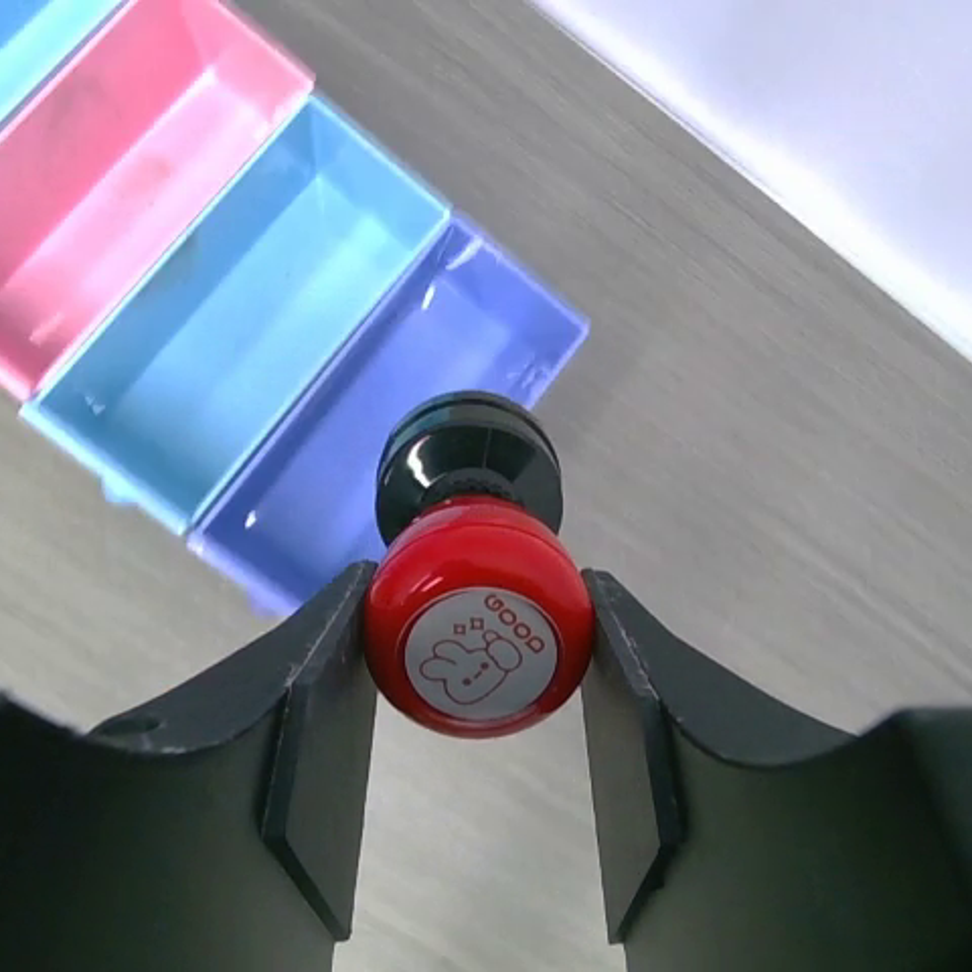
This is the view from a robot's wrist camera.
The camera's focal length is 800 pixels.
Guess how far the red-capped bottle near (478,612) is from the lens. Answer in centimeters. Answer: about 11.5 centimeters
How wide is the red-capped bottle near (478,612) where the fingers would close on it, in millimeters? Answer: about 29 millimeters
